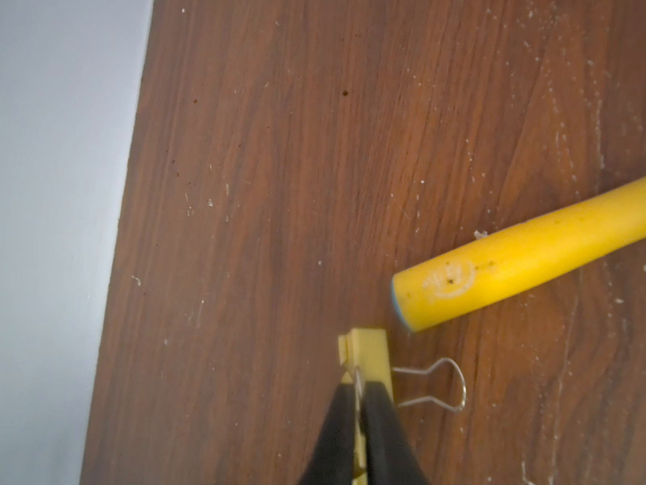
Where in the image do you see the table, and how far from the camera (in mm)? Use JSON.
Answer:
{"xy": [284, 167], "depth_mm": 197}

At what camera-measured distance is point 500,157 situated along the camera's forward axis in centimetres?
11.8

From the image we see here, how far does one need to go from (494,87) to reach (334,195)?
97mm

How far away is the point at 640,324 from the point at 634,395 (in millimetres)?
24

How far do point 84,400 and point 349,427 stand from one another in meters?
0.401

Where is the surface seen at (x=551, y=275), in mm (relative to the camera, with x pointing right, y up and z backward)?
(85, -11, -93)

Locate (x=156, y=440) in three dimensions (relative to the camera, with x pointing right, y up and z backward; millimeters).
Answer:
(-143, -160, -248)

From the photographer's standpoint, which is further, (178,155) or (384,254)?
(178,155)

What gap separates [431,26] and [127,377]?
373 millimetres

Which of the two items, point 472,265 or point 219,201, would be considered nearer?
point 472,265

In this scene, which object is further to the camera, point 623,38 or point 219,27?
point 219,27

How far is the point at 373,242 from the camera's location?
150mm

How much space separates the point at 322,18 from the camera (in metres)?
0.192

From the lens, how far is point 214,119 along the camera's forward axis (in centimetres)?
25.2

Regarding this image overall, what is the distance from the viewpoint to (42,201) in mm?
285

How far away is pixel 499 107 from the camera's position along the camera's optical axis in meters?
0.121

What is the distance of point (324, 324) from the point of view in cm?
16.4

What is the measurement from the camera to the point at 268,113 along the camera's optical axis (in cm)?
21.3
